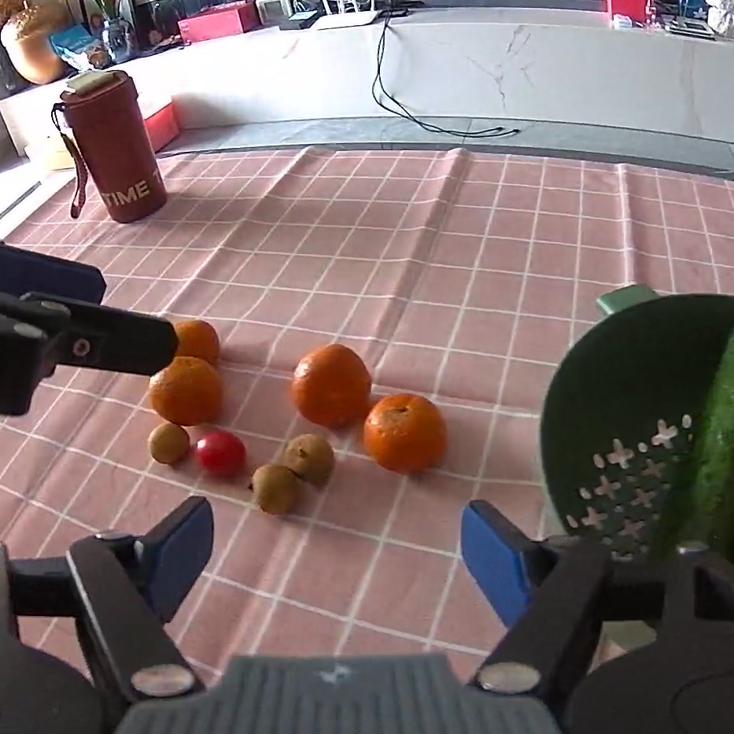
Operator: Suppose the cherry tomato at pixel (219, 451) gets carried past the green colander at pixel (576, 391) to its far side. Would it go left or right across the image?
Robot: Right.
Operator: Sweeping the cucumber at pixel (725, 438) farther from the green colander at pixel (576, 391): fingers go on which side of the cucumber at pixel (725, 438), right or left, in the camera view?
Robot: Left.
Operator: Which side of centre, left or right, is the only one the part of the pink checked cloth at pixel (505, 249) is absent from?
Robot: Left.
